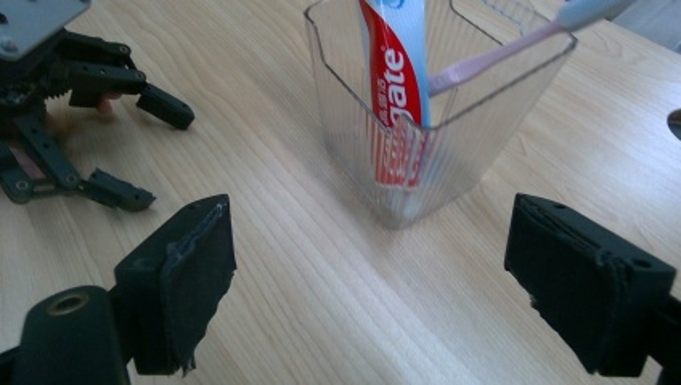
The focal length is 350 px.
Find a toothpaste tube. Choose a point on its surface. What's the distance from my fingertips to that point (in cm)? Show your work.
Where the fingertips would meet: pixel (367, 212), depth ≈ 11.2 cm
Toothpaste tube: pixel (394, 26), depth ≈ 17.9 cm
Ahead = object depth - fingertip depth = 17.9 - 11.2 = 6.7 cm
Right of the fingertips ≈ 1.9 cm
Down from the fingertips ≈ -9.2 cm
Distance = √(ahead² + right² + down²) = √(6.7² + 1.9² + (-9.2)²) = 11.5 cm
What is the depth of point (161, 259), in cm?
6.5
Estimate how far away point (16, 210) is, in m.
0.249
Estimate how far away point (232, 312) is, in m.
0.209
